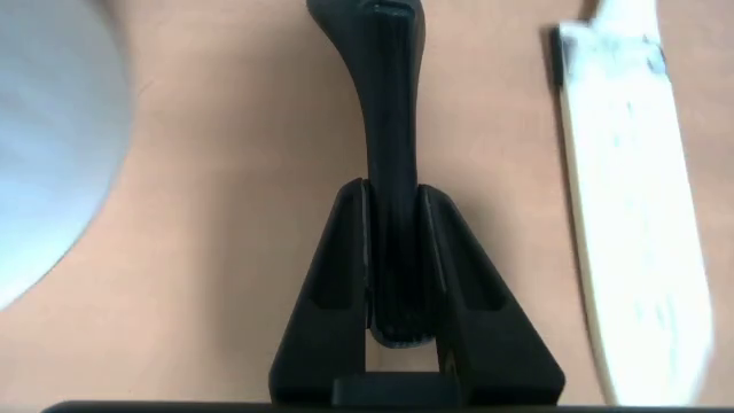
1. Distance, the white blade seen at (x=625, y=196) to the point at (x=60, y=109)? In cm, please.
About 22.1 centimetres
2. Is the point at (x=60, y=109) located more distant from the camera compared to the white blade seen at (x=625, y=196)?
No
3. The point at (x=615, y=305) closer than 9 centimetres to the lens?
No
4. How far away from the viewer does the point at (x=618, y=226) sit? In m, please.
About 0.155 metres
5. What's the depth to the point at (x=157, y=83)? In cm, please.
About 16.9 centimetres
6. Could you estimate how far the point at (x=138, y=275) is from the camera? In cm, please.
About 15.3 centimetres
